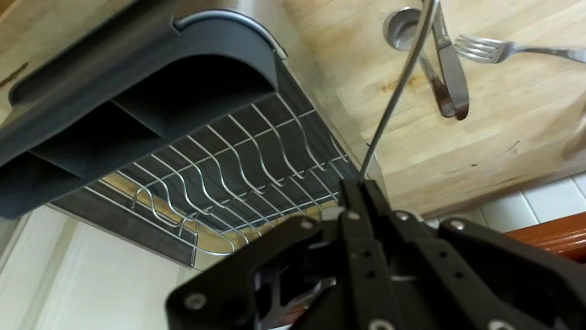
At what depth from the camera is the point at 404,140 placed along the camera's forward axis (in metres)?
0.490

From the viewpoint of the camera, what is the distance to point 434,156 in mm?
520

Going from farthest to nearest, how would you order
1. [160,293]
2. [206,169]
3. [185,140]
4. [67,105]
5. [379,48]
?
[160,293] > [206,169] > [185,140] > [379,48] > [67,105]

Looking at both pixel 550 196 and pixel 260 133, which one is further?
pixel 550 196

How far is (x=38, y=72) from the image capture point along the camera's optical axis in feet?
1.050

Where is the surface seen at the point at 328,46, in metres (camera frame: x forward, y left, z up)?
(0.368, -0.035, 0.131)

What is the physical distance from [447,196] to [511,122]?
0.606 feet

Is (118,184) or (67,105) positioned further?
(118,184)

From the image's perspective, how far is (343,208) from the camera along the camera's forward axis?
0.469ft

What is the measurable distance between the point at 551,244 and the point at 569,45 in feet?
0.812

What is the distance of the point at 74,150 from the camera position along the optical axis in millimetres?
294

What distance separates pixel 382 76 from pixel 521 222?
442 millimetres

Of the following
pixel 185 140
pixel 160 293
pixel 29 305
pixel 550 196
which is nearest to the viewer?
pixel 185 140

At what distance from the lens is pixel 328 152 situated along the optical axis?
0.423 m

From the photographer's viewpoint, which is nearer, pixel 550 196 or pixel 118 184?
pixel 118 184

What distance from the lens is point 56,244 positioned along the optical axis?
1.646m

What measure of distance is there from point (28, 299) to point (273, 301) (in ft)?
5.968

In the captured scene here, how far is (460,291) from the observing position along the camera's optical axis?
0.264ft

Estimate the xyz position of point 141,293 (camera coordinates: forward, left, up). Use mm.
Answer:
(1947, 891, -737)

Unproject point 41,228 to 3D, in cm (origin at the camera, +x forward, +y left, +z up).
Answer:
(162.5, 122.7, -29.8)

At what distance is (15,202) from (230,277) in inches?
13.60

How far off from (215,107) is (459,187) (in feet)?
1.632

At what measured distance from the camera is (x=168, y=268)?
2.207 metres
